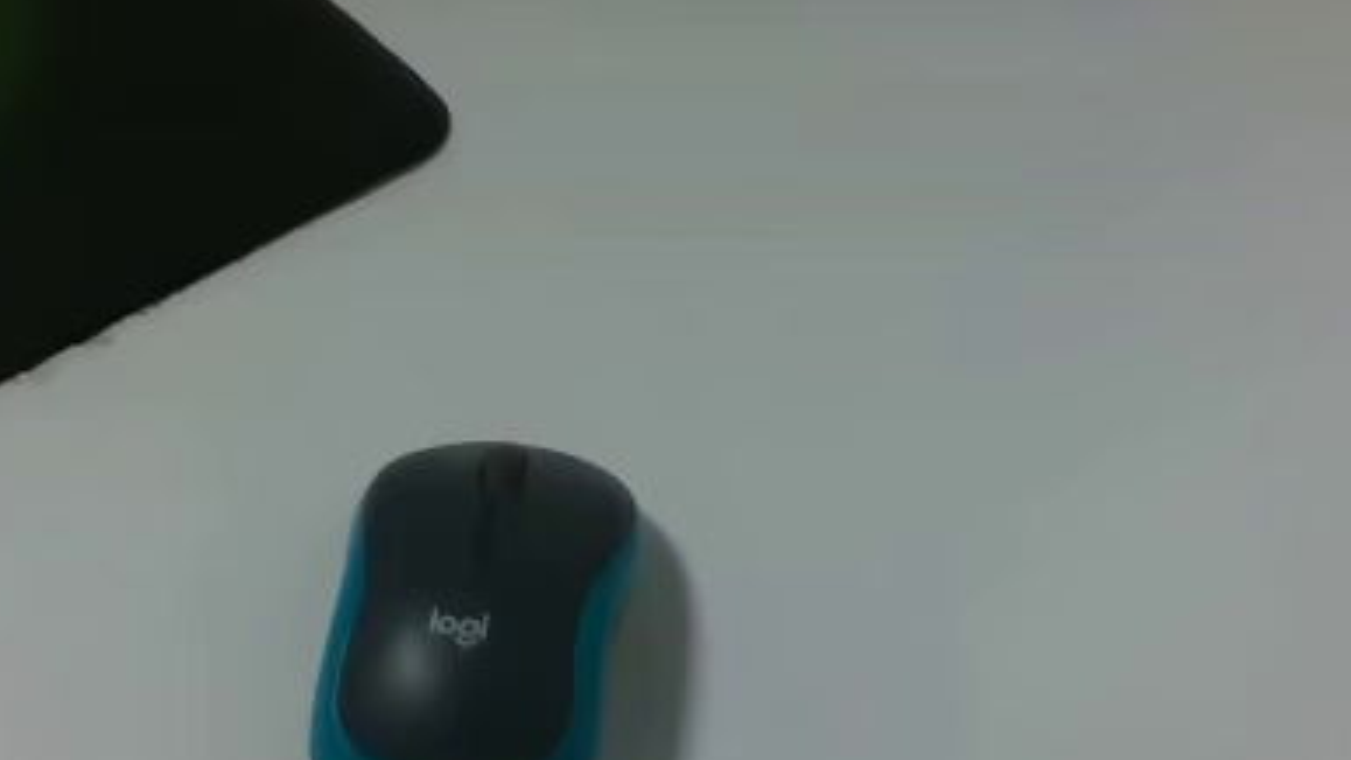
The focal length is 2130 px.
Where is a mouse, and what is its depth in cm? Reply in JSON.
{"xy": [491, 548], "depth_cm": 40.3}
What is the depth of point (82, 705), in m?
0.426
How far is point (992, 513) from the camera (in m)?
0.458
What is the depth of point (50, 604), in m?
0.442
